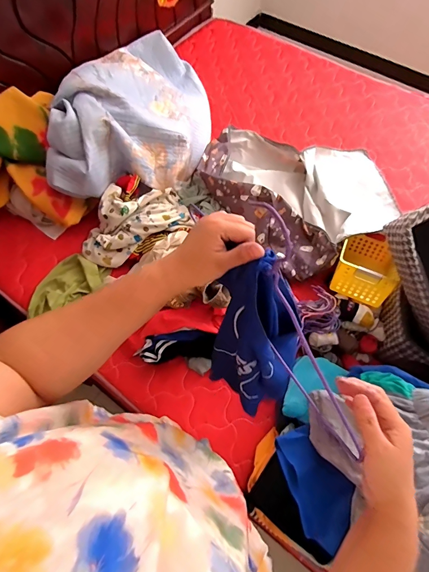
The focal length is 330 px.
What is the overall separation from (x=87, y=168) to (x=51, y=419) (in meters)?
0.912

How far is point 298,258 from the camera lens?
110.3cm

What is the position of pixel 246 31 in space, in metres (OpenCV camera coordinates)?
(0.163, -1.278, 1.660)

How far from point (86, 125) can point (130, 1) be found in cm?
73.4

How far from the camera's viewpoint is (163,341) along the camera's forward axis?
3.211 ft

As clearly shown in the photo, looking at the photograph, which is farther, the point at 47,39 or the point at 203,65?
the point at 203,65

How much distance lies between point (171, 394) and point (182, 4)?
1706mm

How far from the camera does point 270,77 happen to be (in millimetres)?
1540

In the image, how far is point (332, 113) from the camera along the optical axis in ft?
4.720

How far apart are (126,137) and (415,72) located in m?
2.040

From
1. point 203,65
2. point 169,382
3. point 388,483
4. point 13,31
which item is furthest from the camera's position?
point 203,65

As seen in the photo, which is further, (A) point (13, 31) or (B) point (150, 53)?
(B) point (150, 53)

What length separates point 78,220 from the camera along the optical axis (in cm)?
120.2

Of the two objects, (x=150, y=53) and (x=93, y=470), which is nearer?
(x=93, y=470)

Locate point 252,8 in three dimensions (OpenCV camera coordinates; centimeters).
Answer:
(24.5, -180.9, 215.4)

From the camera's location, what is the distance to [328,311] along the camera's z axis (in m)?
0.953

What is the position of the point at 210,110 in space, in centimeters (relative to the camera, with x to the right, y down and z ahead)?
(-1.8, -75.0, 140.9)

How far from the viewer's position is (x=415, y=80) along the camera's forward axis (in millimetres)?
2121

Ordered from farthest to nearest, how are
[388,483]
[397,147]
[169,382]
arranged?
1. [397,147]
2. [169,382]
3. [388,483]

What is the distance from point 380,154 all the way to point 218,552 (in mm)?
1477

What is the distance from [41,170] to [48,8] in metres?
0.571

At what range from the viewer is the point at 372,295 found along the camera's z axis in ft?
3.161

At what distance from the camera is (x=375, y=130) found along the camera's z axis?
1.391 metres
